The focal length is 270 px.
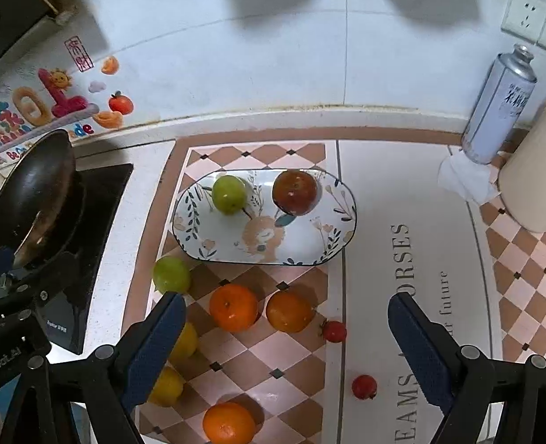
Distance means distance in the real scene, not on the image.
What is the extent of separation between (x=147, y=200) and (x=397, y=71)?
503 millimetres

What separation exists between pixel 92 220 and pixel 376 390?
1.874 feet

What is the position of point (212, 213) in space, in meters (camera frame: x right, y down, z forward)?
(-0.097, -0.014, 0.435)

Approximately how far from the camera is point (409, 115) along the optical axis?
0.445m

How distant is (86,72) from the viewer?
39.1cm

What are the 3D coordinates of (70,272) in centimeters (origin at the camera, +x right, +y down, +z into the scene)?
(-12.3, 3.1, 13.2)

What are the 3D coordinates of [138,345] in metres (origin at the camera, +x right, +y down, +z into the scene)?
(-0.044, 0.040, 0.075)

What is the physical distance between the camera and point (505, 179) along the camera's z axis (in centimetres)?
35.7

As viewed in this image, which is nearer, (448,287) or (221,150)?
(448,287)

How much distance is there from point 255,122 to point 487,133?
43.4cm

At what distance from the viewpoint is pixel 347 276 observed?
36.4 centimetres

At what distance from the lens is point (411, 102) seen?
431 millimetres

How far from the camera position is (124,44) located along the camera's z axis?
0.349 m

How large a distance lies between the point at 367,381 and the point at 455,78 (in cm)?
49.7

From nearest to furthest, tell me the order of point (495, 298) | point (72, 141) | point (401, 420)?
point (401, 420) < point (495, 298) < point (72, 141)

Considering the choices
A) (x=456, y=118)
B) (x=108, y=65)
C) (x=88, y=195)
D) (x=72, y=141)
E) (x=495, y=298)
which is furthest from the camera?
(x=72, y=141)

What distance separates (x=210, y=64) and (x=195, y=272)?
34.1 centimetres

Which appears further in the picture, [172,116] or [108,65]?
[172,116]

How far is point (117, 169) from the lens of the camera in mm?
535

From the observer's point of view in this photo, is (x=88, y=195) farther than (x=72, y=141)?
No

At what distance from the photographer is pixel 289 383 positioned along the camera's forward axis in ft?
1.010

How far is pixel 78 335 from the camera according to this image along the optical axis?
0.368 meters

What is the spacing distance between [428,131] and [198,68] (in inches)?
17.72
